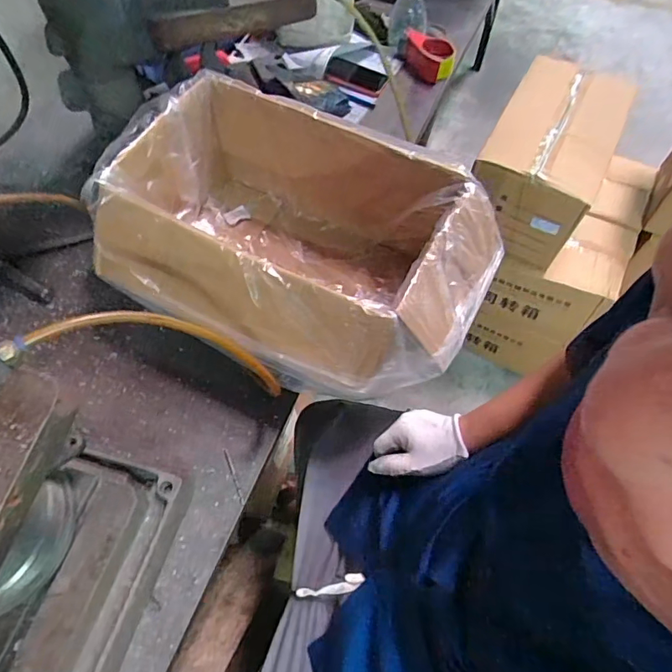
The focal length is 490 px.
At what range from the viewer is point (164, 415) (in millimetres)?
737

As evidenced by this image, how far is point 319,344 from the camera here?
0.603 m

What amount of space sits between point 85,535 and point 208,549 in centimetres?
15.0

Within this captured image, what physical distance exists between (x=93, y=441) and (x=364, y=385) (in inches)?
15.96

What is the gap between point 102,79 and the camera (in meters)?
0.850

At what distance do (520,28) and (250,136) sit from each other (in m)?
1.868

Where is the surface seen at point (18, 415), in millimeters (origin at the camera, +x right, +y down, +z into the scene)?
(-258, 64, 402)

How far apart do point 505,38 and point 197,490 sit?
221.2 centimetres

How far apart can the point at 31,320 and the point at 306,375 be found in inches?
20.10

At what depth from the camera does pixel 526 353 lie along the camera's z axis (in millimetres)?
1363

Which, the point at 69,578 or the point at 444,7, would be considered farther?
the point at 444,7

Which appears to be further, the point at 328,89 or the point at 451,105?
the point at 451,105

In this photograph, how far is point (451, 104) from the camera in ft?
6.398

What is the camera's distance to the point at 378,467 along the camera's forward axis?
0.602m

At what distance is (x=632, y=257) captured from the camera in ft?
3.792

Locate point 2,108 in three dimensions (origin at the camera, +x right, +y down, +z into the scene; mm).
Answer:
(-787, -537, 1166)

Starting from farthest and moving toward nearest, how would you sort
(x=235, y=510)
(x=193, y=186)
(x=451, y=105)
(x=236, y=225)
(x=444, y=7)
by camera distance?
1. (x=451, y=105)
2. (x=444, y=7)
3. (x=236, y=225)
4. (x=193, y=186)
5. (x=235, y=510)

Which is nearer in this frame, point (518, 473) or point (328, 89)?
point (518, 473)

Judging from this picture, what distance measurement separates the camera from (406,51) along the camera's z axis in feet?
3.652

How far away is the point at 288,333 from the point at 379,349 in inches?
4.54

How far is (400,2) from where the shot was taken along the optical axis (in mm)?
1211

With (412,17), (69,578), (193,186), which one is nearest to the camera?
(69,578)

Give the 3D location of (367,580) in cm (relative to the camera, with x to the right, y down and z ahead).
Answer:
(3.5, 27.5, 55.5)
